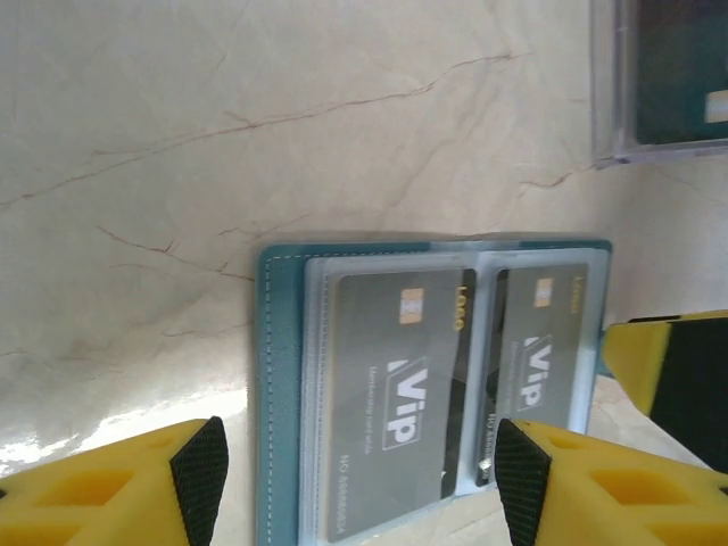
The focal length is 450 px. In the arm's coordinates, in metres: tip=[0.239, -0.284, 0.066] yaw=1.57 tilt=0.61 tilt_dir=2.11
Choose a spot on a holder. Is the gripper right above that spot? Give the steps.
Holder: at (279, 387)
Spot straight below the gripper: (282, 376)
Gap right in the picture ≈ -0.001 m
Gap up in the picture ≈ -0.003 m
Picture right, in the arm's axes = (cos(yaw), sin(yaw)) = (cos(1.57), sin(1.57)) = (0.001, 1.000)
Picture up, in the arm's axes = (-sin(yaw), cos(yaw)) = (-1.000, 0.001)
Move = gap right * picture right + gap up * picture up = -0.001 * (0.001, 1.000) + (-0.003) * (-1.000, 0.001) = (0.003, -0.001) m
New position = tip + move = (0.239, -0.284) + (0.003, -0.001) = (0.242, -0.285) m
Length of the move = sqrt(0.003^2 + (-0.001)^2) = 0.003 m
Lined up (within 0.02 m)? 0.003 < 0.02, so yes
